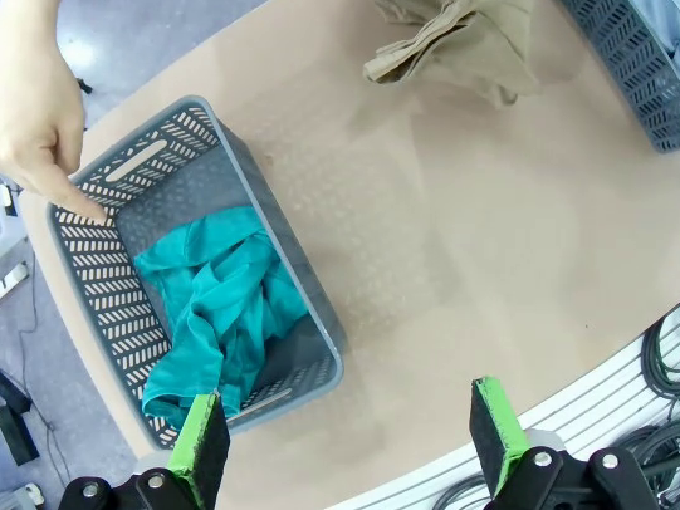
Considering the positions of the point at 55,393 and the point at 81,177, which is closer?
the point at 81,177

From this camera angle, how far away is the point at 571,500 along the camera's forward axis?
86mm

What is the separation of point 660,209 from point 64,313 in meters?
0.800

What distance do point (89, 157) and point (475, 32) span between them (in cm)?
50.7

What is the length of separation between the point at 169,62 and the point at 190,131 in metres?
1.229

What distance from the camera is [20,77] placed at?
0.719 feet

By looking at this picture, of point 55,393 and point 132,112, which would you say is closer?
point 132,112

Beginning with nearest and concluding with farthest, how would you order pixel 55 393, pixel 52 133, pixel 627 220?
pixel 52 133 < pixel 627 220 < pixel 55 393

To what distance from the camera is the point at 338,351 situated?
0.401 metres

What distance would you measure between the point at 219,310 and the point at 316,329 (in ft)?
0.382

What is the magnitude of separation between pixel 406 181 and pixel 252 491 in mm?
434

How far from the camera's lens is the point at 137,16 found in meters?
1.467

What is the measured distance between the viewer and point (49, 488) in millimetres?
1565

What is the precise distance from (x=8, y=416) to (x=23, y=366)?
253mm

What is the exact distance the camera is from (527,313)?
48.5 centimetres

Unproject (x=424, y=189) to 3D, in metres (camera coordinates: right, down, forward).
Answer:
(0.094, -0.073, 0.496)

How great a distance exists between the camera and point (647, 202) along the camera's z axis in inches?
18.23

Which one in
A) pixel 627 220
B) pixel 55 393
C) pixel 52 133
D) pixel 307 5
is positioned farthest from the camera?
pixel 55 393

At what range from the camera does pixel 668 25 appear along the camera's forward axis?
334 millimetres

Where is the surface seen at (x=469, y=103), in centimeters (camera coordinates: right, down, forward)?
(14.9, -17.3, 48.7)

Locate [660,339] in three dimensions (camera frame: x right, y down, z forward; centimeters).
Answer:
(51.1, 13.6, 58.9)

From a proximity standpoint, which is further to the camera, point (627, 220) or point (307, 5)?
point (307, 5)

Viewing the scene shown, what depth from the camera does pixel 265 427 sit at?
1.722ft
